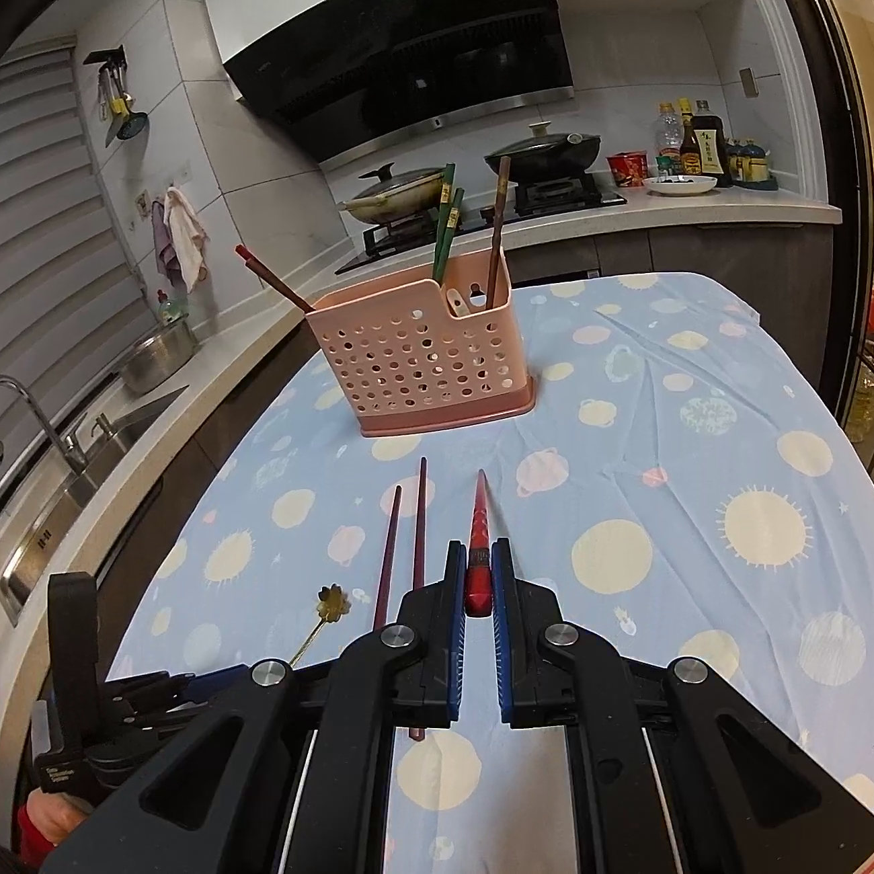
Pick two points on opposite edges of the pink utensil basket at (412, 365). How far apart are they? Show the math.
Real size ≈ 16.0 cm
Edge pixels: (401, 270), (438, 429)
Apparent size = √((438 - 401)² + (429 - 270)²) = 163 px
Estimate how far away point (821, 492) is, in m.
0.22
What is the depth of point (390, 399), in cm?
39.5
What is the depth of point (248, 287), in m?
0.93
